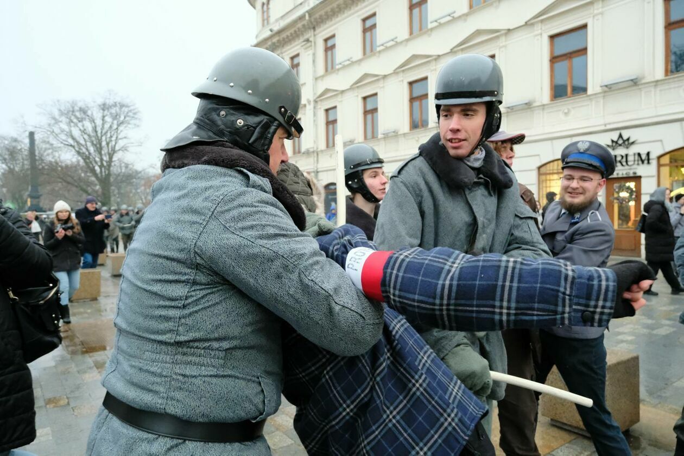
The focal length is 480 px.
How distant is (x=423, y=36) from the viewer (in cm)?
1764

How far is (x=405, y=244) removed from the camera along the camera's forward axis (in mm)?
1681

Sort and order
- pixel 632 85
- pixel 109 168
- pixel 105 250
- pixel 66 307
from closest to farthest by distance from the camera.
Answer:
pixel 66 307 → pixel 632 85 → pixel 105 250 → pixel 109 168

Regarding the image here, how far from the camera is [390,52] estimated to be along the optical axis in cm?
1920

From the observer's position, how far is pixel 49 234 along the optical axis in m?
7.30

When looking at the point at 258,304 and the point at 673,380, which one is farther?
the point at 673,380

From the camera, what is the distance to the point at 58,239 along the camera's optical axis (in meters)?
7.07

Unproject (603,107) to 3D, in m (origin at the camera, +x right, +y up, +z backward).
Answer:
(6.92, 3.19, -12.73)

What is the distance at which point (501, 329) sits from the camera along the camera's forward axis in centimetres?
101

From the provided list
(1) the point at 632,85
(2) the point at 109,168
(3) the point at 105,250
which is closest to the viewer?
(1) the point at 632,85

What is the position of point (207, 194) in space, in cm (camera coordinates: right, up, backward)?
(-32, 8, -113)

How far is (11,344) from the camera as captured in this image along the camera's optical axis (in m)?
2.13

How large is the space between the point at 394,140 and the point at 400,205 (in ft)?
57.9

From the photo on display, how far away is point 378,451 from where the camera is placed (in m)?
1.20

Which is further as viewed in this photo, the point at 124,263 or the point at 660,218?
the point at 660,218

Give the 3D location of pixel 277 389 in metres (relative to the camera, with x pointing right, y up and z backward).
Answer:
(-0.17, -0.42, -1.26)

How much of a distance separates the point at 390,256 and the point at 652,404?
151 inches

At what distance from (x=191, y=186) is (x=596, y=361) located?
238 cm

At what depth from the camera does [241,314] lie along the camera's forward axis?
1167 mm

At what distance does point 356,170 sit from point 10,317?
8.40ft

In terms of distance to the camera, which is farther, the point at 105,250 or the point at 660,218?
the point at 105,250

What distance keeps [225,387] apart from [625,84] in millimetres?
13907

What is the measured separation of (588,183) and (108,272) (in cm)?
1298
